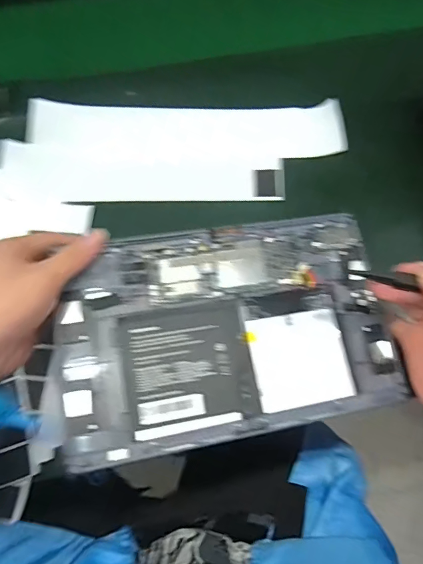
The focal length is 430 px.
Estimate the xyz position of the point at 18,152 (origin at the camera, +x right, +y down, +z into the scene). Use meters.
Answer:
(-0.184, -0.124, 0.430)

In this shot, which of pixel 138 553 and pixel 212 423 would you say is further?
pixel 138 553

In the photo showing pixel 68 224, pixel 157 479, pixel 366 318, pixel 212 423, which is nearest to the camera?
pixel 212 423

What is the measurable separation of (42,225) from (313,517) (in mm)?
401

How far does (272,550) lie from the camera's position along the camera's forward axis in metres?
0.342

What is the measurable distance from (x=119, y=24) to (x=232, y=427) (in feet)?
1.547

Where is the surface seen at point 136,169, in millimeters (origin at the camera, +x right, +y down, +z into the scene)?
(-72, -110, 433)

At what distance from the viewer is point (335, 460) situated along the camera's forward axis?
1.668 ft

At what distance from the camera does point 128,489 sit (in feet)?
1.881

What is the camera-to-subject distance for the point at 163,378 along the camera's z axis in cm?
31.9

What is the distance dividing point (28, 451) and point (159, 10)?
1.651 ft

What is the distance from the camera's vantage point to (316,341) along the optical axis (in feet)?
1.115

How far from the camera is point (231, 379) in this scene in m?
0.323

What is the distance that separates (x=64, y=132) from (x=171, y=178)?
4.61 inches

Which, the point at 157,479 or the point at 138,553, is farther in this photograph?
the point at 157,479

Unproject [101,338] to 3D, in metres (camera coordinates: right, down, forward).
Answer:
(-0.081, 0.042, 0.327)

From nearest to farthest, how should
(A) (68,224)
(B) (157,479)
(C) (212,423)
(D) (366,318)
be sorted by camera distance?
(C) (212,423) < (D) (366,318) < (A) (68,224) < (B) (157,479)

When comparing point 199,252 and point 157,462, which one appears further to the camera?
point 157,462

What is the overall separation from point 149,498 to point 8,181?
41.7cm

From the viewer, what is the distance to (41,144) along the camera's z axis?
1.436 feet

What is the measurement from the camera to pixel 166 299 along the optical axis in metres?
0.340

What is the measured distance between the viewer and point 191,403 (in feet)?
1.035

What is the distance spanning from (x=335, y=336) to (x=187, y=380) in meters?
0.123
